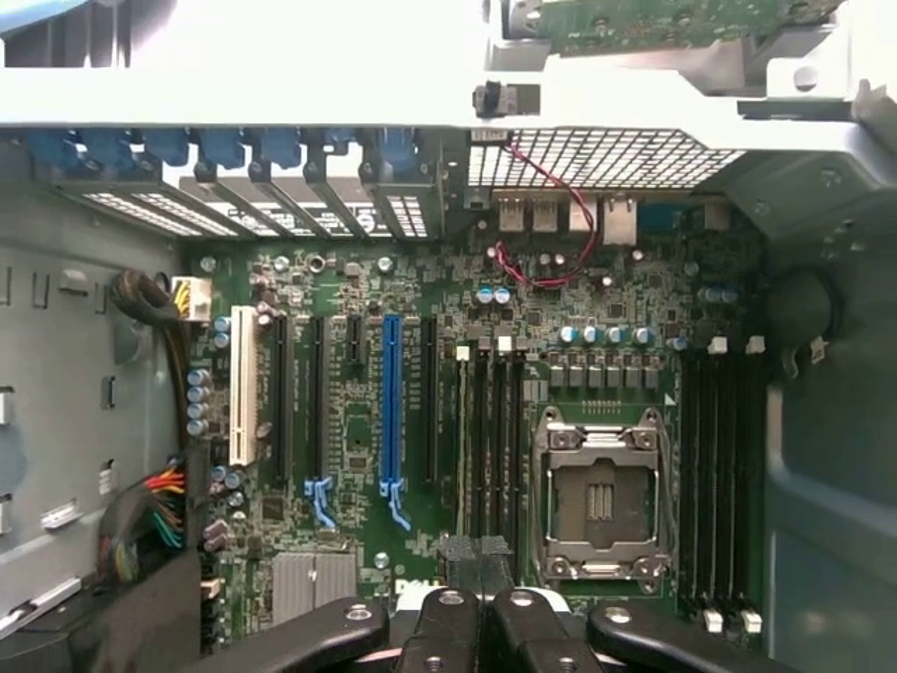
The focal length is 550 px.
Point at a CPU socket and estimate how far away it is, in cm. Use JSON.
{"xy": [601, 491], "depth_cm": 30.5}
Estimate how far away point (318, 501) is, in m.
0.295
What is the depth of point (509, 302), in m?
0.310
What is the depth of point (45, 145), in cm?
19.2
